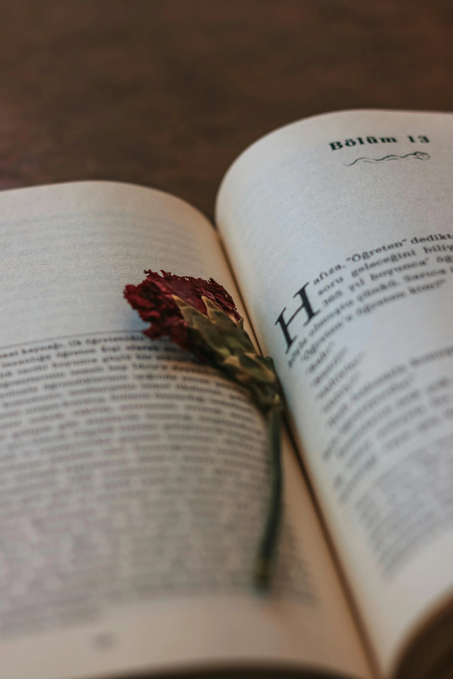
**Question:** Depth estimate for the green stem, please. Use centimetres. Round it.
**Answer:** 25

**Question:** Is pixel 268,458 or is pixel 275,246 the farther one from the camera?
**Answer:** pixel 275,246

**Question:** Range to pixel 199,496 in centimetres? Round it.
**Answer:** 25

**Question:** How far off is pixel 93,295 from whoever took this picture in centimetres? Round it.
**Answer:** 30

